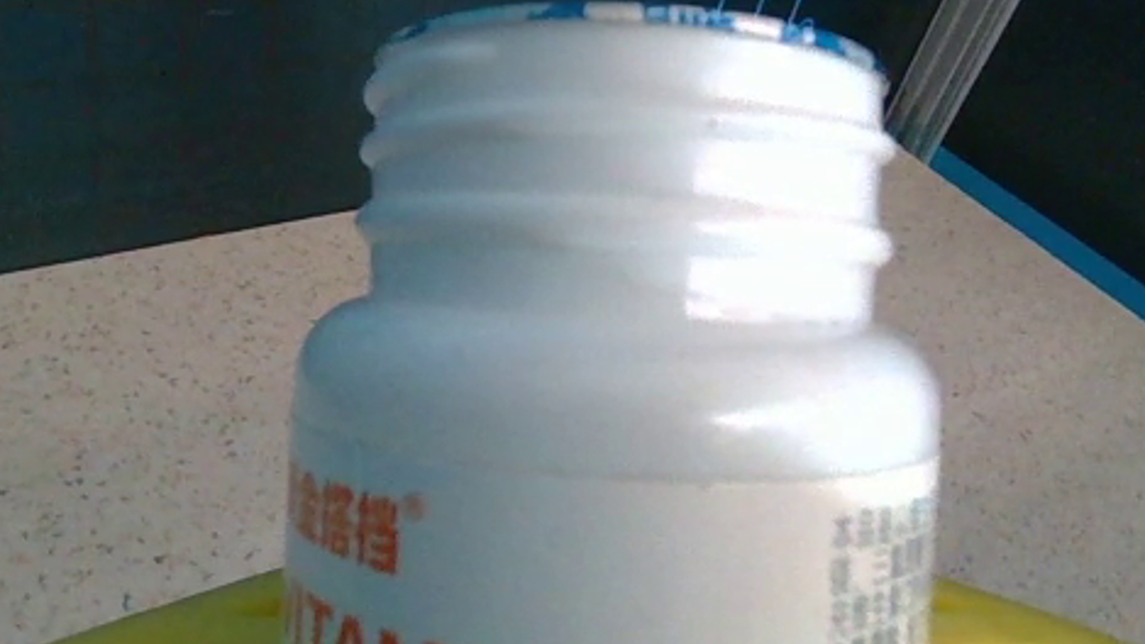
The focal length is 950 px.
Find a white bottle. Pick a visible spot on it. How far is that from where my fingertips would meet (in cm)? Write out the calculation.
Where the fingertips would meet: at (581, 608), depth ≈ 9.3 cm
White bottle: at (618, 481), depth ≈ 5.2 cm
Forward = object depth - fingertip depth = 5.2 - 9.3 = -4.1 cm
Right of the fingertips ≈ 0.1 cm
Down from the fingertips ≈ -2.2 cm
Straight-line distance = sqrt(forward^2 + right^2 + down^2) = sqrt((-4.1)^2 + 0.1^2 + (-2.2)^2) = 4.7 cm
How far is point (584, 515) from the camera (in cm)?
5.2
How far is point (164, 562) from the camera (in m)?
0.328
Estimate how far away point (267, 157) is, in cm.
46.0
